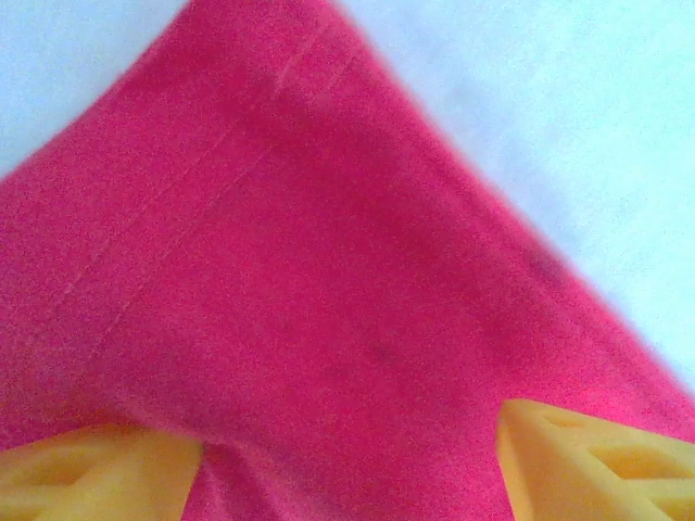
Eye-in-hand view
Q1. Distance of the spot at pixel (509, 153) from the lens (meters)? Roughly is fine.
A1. Roughly 0.09 m.

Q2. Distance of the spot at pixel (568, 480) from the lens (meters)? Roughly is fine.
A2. Roughly 0.07 m.

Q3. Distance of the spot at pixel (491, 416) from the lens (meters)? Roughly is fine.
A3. Roughly 0.11 m.

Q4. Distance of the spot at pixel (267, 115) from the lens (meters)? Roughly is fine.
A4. Roughly 0.08 m.

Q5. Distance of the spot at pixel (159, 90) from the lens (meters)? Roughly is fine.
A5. Roughly 0.07 m.

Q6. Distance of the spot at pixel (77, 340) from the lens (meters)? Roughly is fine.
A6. Roughly 0.08 m.

